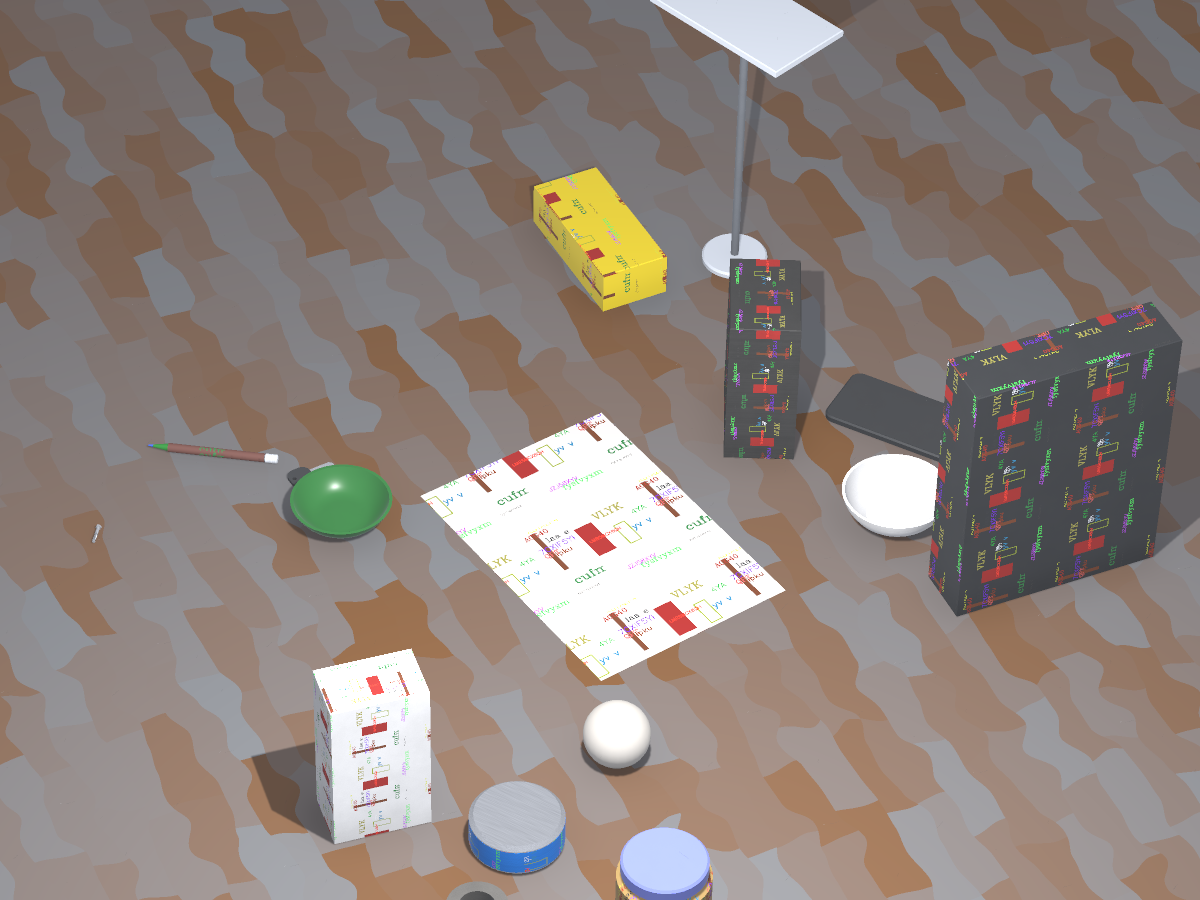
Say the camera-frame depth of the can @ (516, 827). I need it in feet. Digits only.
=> 13.3
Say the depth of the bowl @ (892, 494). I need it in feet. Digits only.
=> 14.5
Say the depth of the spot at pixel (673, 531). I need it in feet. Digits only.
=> 14.4
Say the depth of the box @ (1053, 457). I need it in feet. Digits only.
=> 13.8
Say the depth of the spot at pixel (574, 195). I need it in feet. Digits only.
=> 15.3
